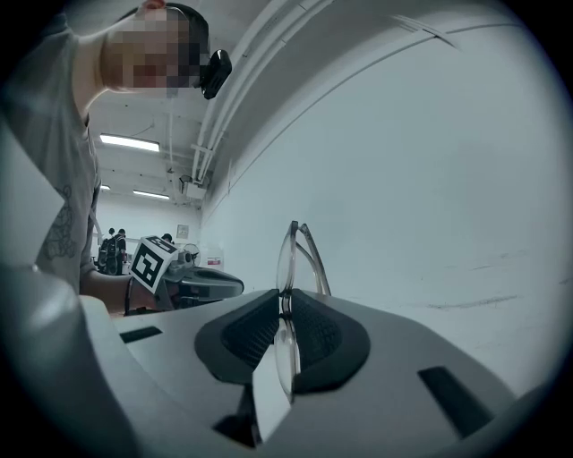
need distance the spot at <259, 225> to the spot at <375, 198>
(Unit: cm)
78.9 centimeters.
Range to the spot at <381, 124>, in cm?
38.7 centimeters.
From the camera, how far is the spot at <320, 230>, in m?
0.576 meters.
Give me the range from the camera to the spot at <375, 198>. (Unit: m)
0.411 meters.
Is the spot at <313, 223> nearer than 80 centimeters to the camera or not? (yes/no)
Yes.
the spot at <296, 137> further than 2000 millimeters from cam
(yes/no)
No.
